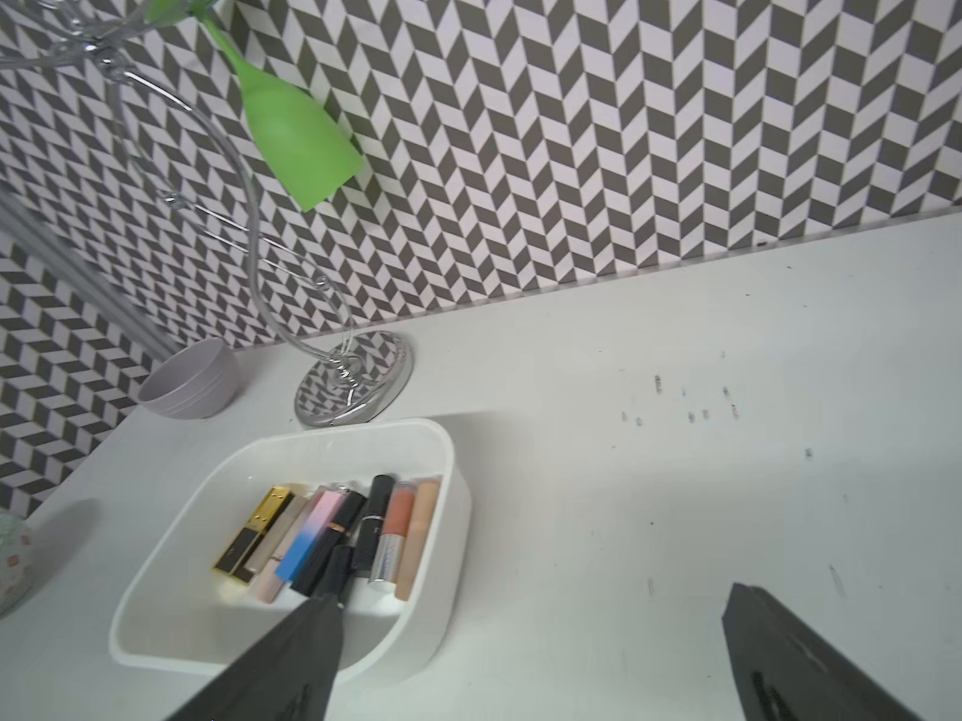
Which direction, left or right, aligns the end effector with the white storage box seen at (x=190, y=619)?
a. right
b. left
b

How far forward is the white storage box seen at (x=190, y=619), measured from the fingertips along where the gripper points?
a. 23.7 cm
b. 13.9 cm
b

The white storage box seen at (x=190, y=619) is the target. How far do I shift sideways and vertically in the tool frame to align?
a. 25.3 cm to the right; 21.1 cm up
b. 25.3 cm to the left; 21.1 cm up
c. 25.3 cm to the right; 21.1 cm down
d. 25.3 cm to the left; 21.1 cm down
d

